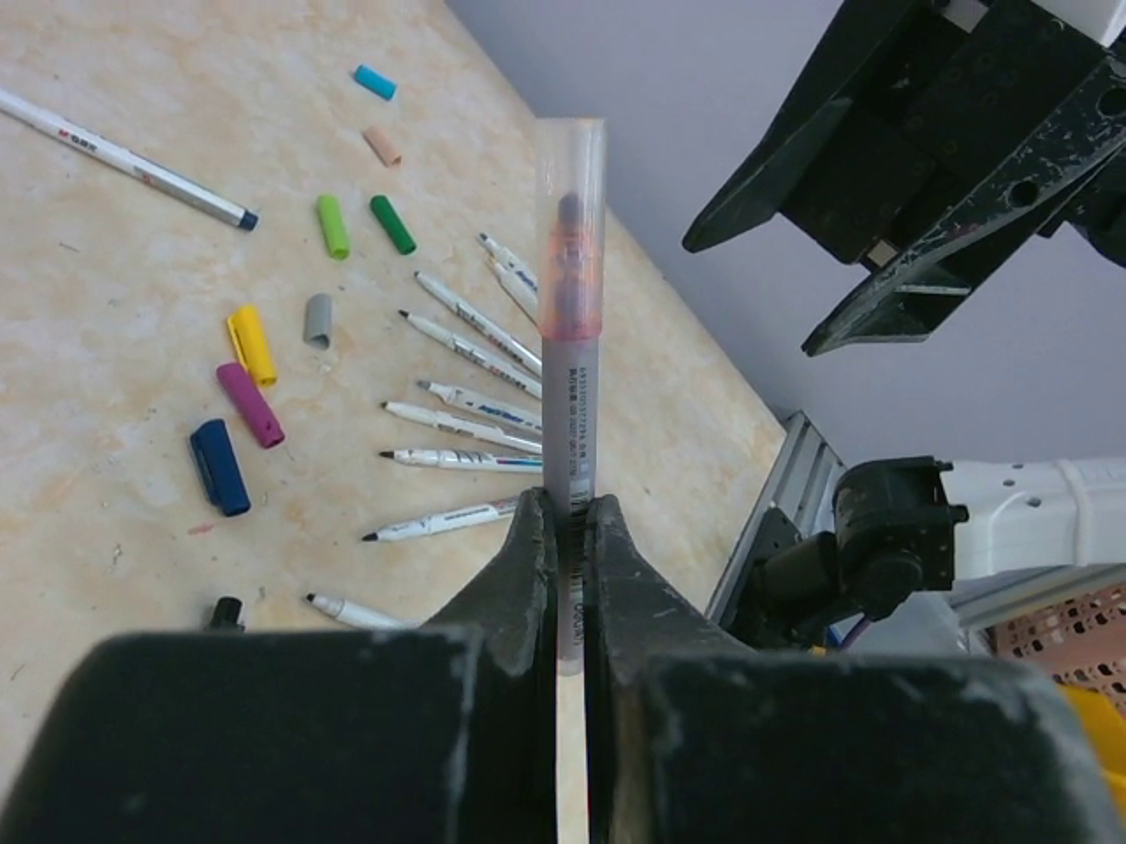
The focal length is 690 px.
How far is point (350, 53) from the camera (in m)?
0.538
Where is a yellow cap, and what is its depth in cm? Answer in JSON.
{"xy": [243, 324], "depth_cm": 32.8}
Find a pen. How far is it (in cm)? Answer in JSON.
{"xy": [440, 421], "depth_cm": 38.5}
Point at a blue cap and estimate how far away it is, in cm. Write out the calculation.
Location: (213, 449)
Edges: (204, 424), (233, 516)
Apparent span = sqrt((233 - 204)^2 + (516 - 424)^2) = 96 px
Physical span: about 4.1 cm
Distance = focal length * physical span / apparent span = 690 * 4.1 / 96 = 29.5 cm
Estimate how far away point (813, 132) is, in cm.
24.1
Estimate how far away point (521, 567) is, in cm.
10.1
